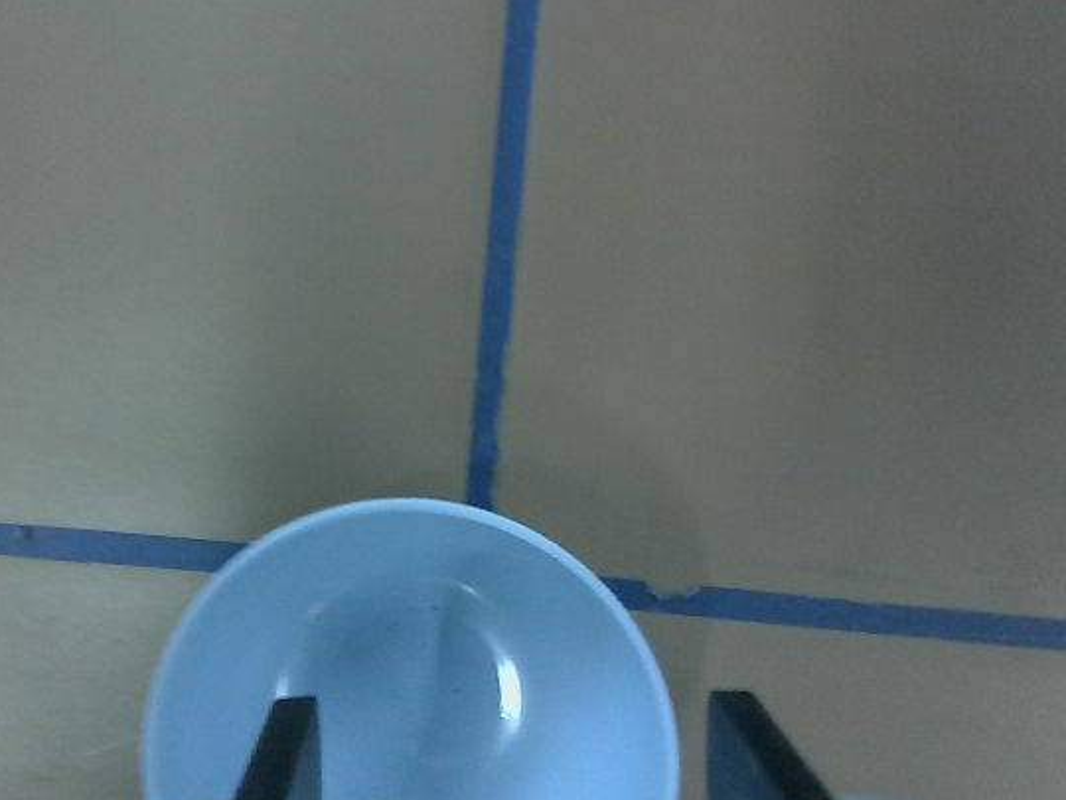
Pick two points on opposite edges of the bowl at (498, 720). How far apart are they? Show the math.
Physical size: about 12.9 cm
Edge pixels: (152, 688), (666, 688)
Apparent size = 666 - 152 = 514 px
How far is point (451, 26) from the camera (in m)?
0.28
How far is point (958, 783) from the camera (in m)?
0.29
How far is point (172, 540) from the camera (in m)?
0.28
